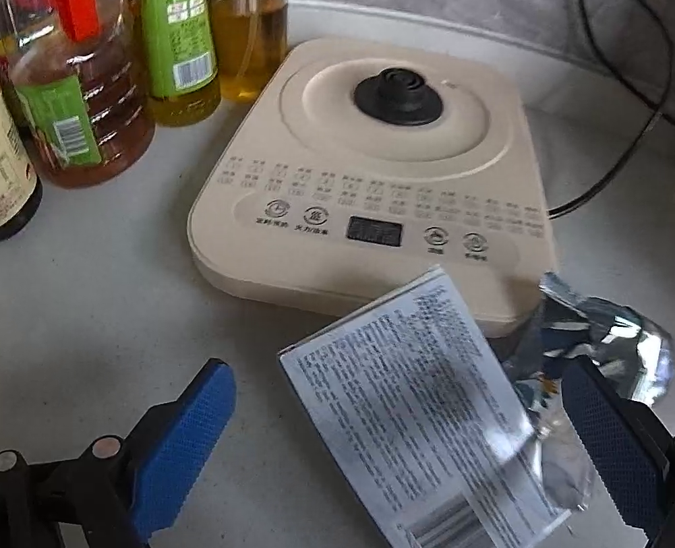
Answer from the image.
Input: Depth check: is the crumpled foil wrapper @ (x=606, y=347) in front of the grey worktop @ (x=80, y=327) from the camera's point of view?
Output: Yes
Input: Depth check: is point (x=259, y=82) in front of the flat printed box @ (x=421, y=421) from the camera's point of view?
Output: No
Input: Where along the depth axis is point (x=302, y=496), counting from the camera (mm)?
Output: 140 mm
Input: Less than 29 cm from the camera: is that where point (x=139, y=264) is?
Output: Yes
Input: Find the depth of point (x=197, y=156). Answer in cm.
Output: 24.2 cm
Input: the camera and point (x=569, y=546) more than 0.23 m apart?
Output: No
